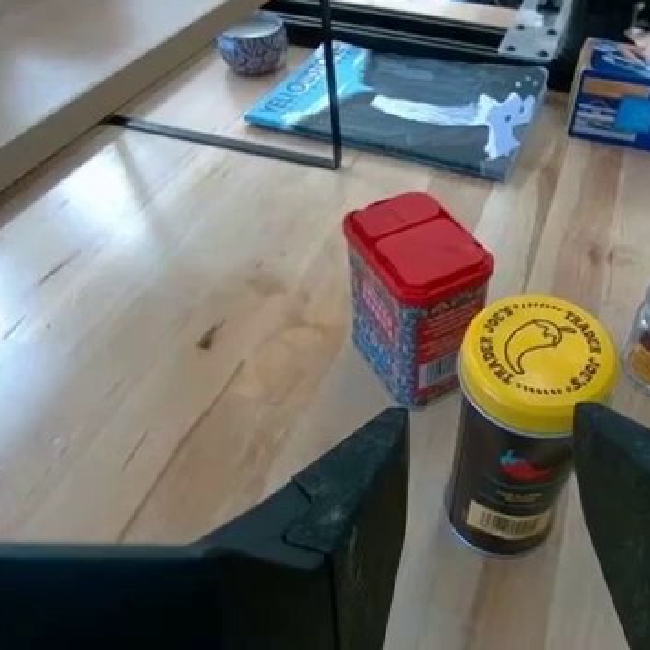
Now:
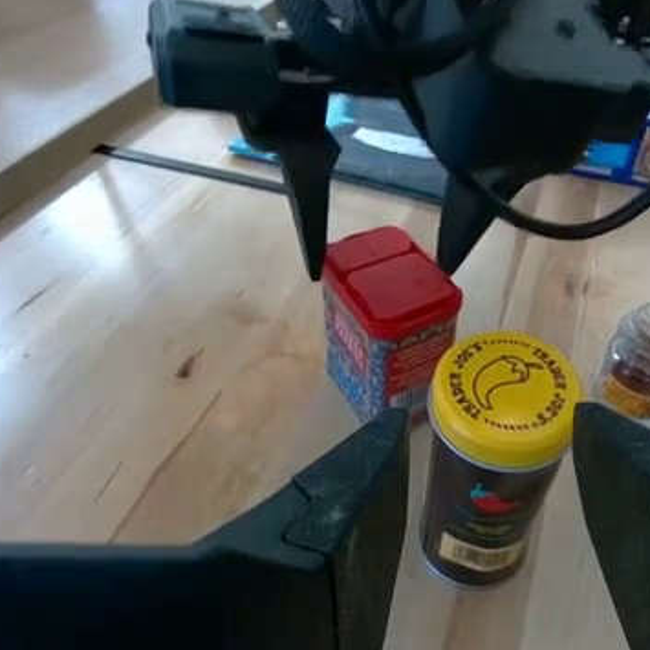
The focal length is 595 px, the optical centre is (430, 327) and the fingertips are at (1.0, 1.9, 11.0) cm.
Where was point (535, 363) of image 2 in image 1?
[568, 327]
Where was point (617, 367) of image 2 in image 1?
[646, 335]
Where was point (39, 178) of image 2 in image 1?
[51, 147]
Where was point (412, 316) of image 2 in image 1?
[443, 282]
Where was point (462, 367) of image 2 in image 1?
[492, 331]
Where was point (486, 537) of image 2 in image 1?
[515, 505]
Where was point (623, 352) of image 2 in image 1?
out of view
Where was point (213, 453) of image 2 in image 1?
[237, 422]
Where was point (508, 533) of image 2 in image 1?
[538, 501]
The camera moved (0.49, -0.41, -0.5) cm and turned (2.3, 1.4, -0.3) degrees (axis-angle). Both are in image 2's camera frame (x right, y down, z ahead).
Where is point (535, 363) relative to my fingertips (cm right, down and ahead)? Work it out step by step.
In image 1: (568, 327)
Lens distortion: small
Without the rotation = (568, 327) rotated by (-2.3, -1.4, 0.3) degrees = (553, 352)
Disparity in x = 553 - 535 = 18 px
Pixels from centre = 553 - 430 = 123 px
Depth = (focal length · move right - pixels from centre · move ahead) / disparity = (595 · 0.49 - 123 · (-0.5)) / 18 = (291.55 - (-61.5)) / 18 = 353.05 / 18 = 19.6 cm
Right of the camera = (x - centre x) · depth / focal length = (535 - 430) · 19.6 / 595 = 3.5 cm
Down from the camera = (y - centre y) · depth / focal length = (363 - 327) · 19.6 / 595 = 1.2 cm
Offset = (right, down, depth) - fingertips = (3.5, 1.2, 19.6) - (1.0, 1.9, 11.0) = (2.5, -0.7, 8.6) cm
Between the fingers? no
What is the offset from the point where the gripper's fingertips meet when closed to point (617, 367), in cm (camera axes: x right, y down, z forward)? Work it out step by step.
In image 1: (646, 335)
Lens distortion: small
Without the rotation = (646, 335) rotated by (-2.3, -1.4, 0.3) degrees = (630, 360)
Disparity in x = 630 - 617 = 13 px
Pixels from centre = 630 - 430 = 200 px
Depth = (focal length · move right - pixels from centre · move ahead) / disparity = (595 · 0.49 - 200 · (-0.5)) / 13 = (291.55 - (-100)) / 13 = 391.55 / 13 = 30.1 cm
Right of the camera = (x - centre x) · depth / focal length = (617 - 430) · 30.1 / 595 = 9.5 cm
Down from the camera = (y - centre y) · depth / focal length = (367 - 327) · 30.1 / 595 = 2.0 cm
Offset = (right, down, depth) - fingertips = (9.5, 2.0, 30.1) - (1.0, 1.9, 11.0) = (8.5, 0.1, 19.1) cm
Between the fingers? no
